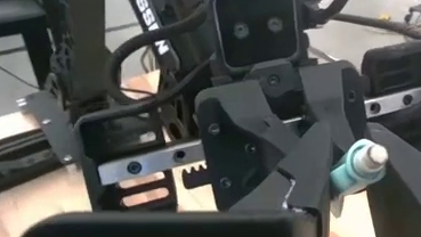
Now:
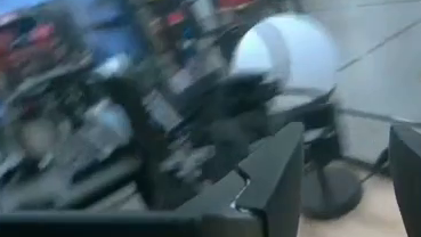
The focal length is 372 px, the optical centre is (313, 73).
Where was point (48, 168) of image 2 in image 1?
out of view
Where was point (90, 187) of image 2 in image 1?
out of view
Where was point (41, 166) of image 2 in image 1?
out of view
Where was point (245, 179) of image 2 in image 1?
on the gripper
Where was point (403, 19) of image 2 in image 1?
out of view
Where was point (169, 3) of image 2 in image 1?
out of view
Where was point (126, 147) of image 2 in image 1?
out of view
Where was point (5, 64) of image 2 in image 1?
out of view
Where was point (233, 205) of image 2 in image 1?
on the gripper
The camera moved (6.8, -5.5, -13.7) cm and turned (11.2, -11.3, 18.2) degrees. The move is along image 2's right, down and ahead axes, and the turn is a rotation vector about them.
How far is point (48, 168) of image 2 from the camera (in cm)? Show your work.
Match in image 1: out of view, so can't triangulate
Depth ≈ 120.8 cm
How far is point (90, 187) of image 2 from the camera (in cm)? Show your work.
Match in image 1: out of view, so can't triangulate
Depth ≈ 101.4 cm
